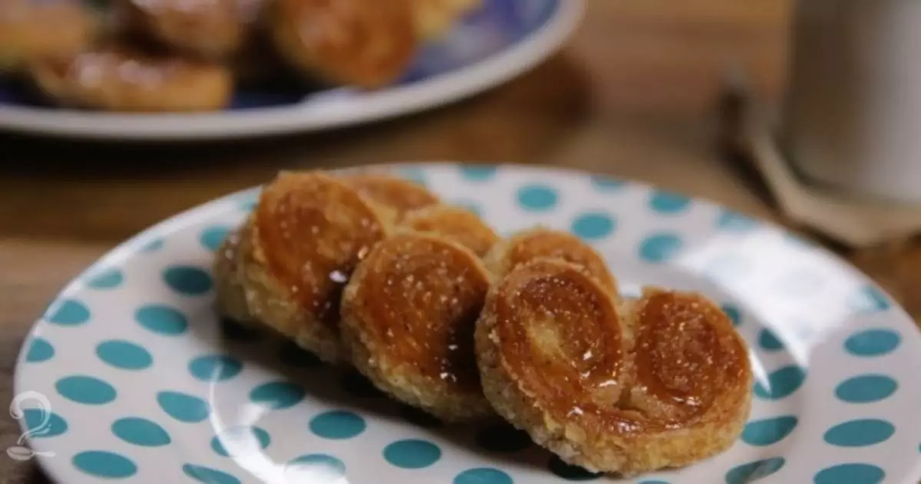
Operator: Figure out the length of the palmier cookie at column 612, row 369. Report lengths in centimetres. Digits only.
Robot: 6
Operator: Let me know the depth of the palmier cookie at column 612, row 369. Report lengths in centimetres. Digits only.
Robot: 35
